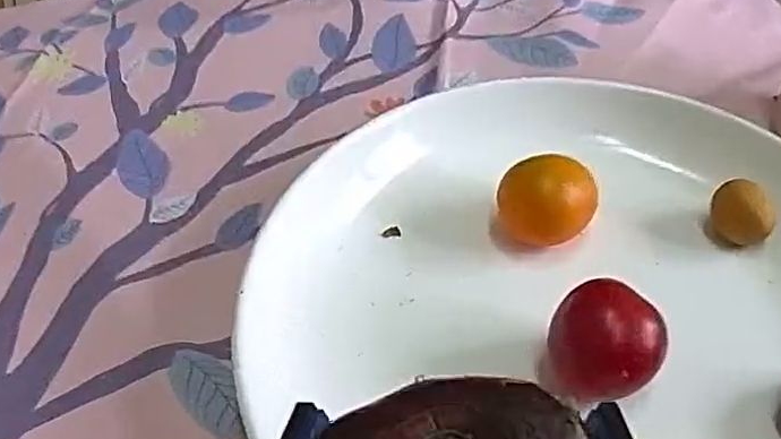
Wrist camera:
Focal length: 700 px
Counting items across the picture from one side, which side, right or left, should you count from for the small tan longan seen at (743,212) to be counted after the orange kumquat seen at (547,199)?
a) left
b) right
a) left
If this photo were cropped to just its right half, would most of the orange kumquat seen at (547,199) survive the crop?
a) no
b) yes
b) yes
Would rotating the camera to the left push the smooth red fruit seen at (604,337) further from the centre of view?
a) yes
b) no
a) yes
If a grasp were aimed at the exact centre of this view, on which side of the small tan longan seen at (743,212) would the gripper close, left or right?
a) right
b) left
b) left
